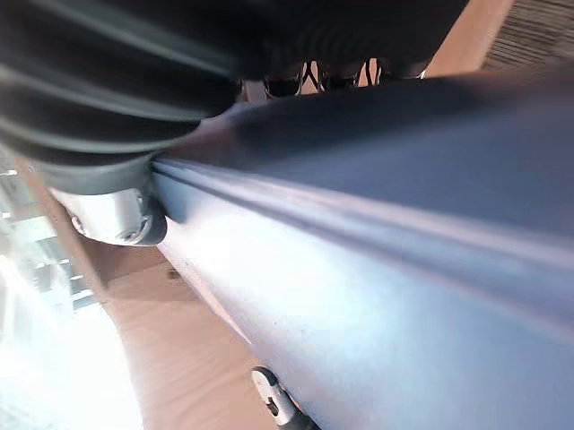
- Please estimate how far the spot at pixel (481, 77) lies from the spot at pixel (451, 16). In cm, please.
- 3.4 centimetres
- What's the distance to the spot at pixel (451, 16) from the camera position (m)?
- 0.077 metres
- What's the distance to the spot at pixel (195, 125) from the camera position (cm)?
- 7.6 centimetres
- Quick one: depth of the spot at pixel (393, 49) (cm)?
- 7.6 centimetres
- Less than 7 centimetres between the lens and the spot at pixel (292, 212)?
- yes
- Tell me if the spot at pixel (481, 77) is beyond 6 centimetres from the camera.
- yes
